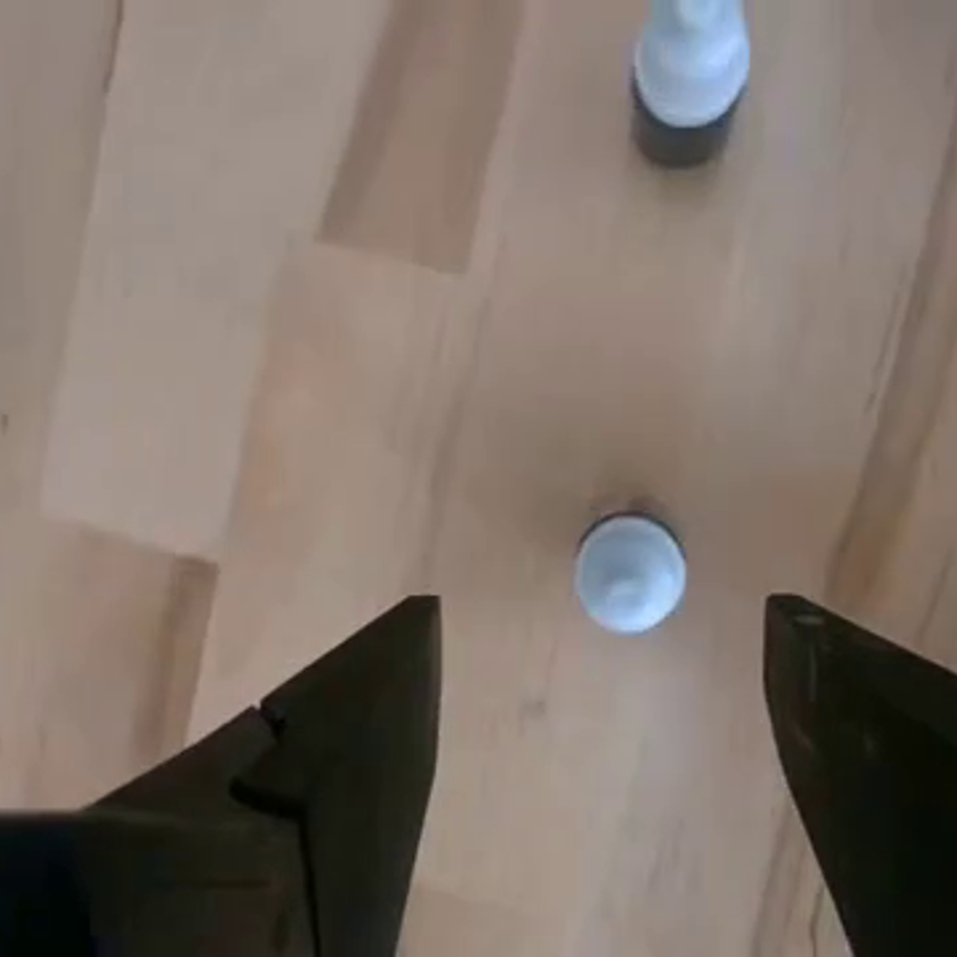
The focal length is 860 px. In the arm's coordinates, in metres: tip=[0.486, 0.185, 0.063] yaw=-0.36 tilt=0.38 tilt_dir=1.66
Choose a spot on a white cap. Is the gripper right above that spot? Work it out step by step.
White cap: at (631, 562)
Spot straight below the gripper: (624, 600)
Error right in the picture ~ 0.001 m
Error up in the picture ~ 0.006 m
Picture right, in the arm's axes = (cos(yaw), sin(yaw)) = (cos(-0.36), sin(-0.36)) = (0.936, -0.352)
Picture up, in the arm's axes = (-sin(yaw), cos(yaw)) = (0.352, 0.936)
Move = error right * picture right + error up * picture up = 0.001 * (0.936, -0.352) + 0.006 * (0.352, 0.936) = (0.003, 0.005) m
Target = tip + move = (0.486, 0.185) + (0.003, 0.005) = (0.489, 0.190) m
Length of the move = sqrt(0.003**2 + 0.005**2) = 0.006 m
Lined up (within 0.02 m)? 0.006 < 0.02, so yes
